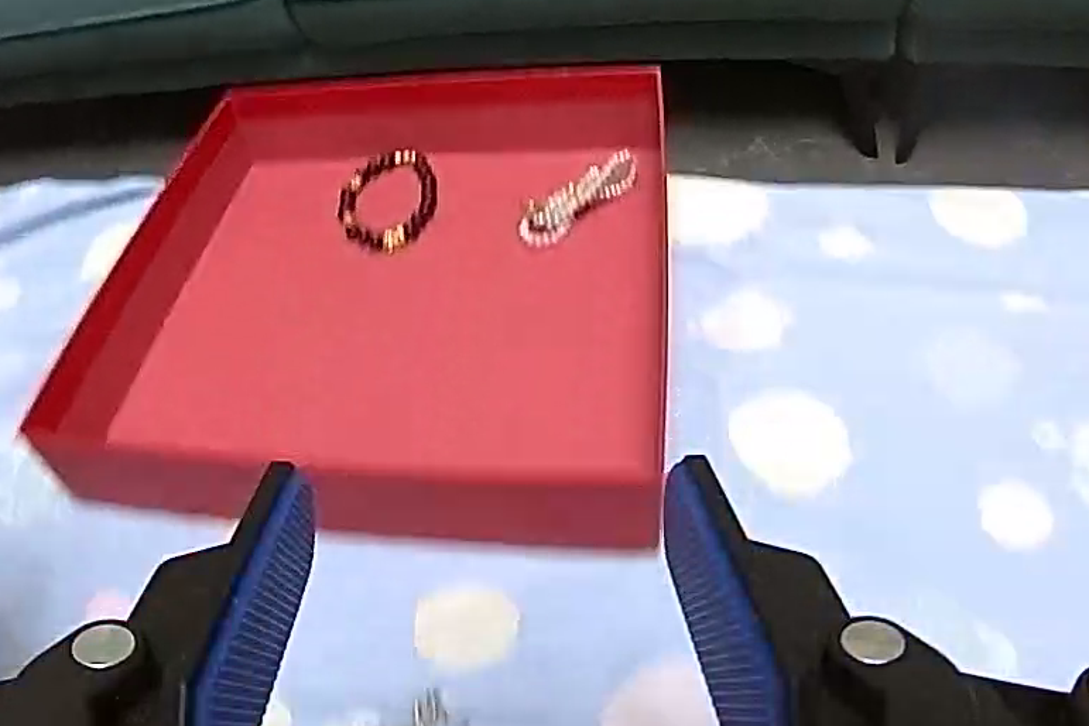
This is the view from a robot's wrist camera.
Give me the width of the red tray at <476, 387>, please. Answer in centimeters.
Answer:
approx. 24.8 cm
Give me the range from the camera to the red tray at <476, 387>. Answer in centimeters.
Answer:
approx. 34.8 cm
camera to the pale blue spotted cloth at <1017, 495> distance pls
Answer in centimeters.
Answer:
approx. 26.1 cm
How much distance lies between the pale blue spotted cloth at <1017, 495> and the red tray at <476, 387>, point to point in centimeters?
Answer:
approx. 21.6 cm
